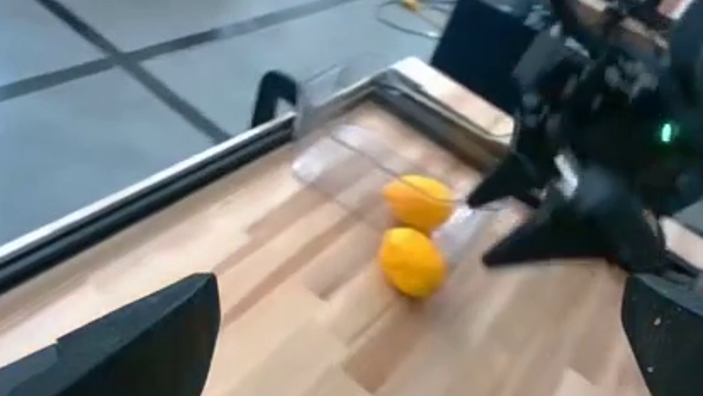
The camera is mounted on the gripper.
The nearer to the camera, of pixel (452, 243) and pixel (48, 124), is pixel (452, 243).
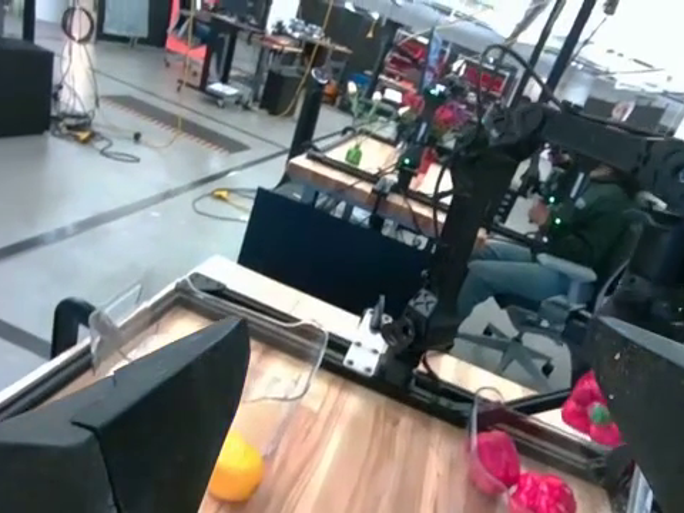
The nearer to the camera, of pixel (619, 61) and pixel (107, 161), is pixel (107, 161).
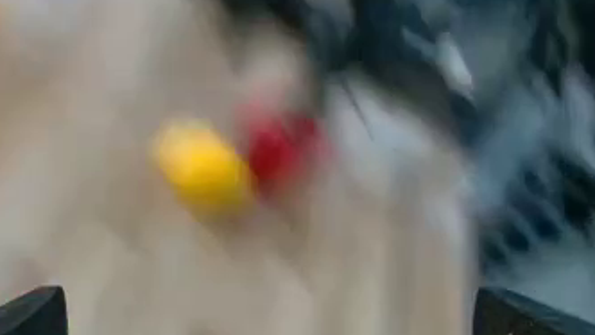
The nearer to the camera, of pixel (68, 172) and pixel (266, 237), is pixel (68, 172).
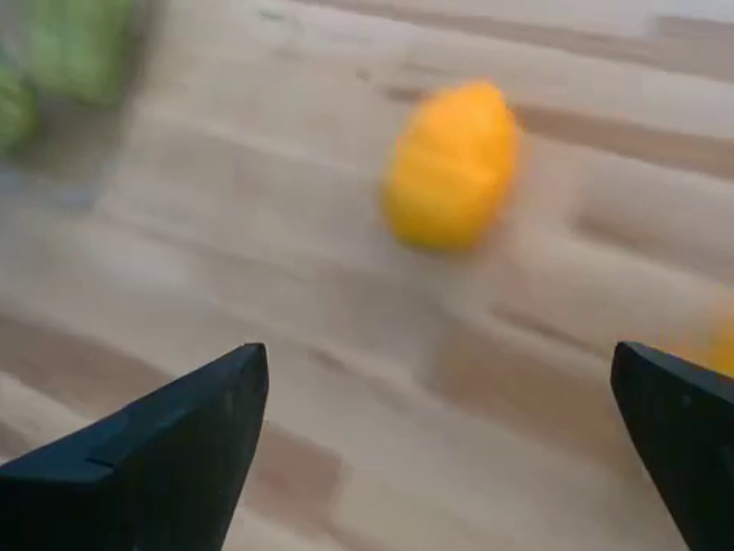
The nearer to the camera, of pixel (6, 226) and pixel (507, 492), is pixel (507, 492).
